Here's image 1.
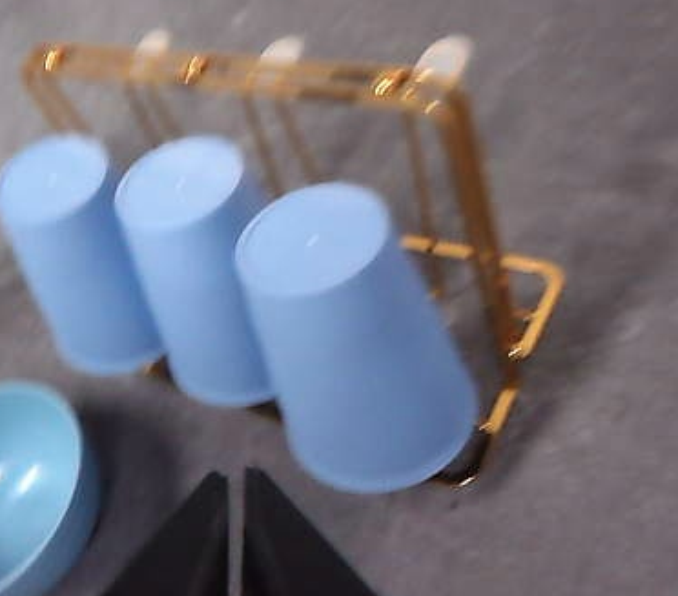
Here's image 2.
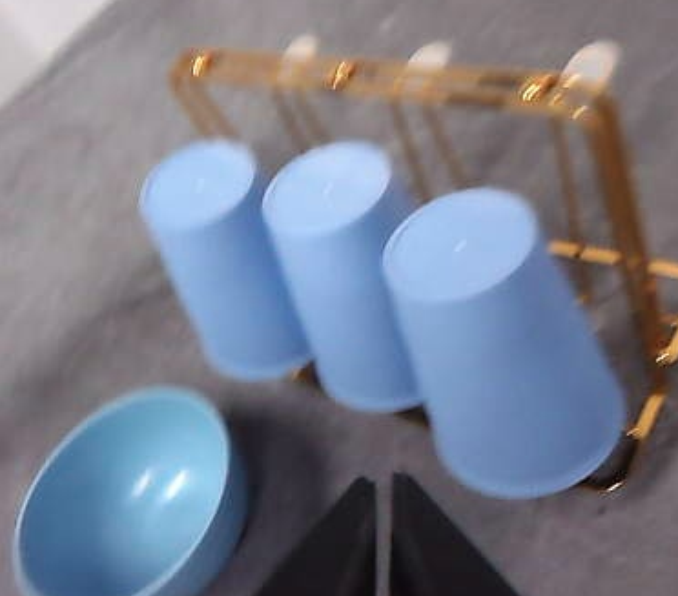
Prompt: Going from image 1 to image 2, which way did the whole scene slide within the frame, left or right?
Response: right

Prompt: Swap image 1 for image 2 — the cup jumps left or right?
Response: right

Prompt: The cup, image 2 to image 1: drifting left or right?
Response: left

